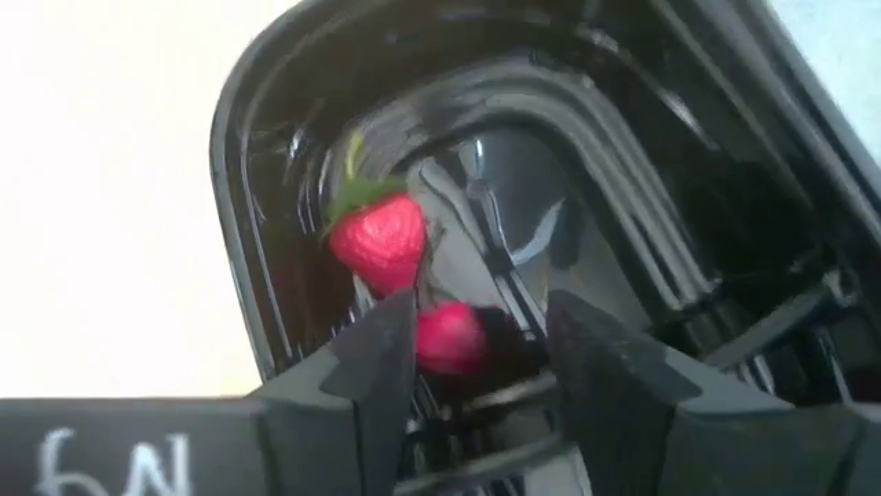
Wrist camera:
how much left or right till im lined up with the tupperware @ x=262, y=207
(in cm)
left by 5.8
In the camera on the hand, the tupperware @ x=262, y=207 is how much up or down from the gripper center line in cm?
up by 2.4
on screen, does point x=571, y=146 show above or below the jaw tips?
above
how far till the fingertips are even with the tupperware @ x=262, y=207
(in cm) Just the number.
1.9
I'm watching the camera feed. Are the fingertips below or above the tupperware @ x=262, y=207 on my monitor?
below
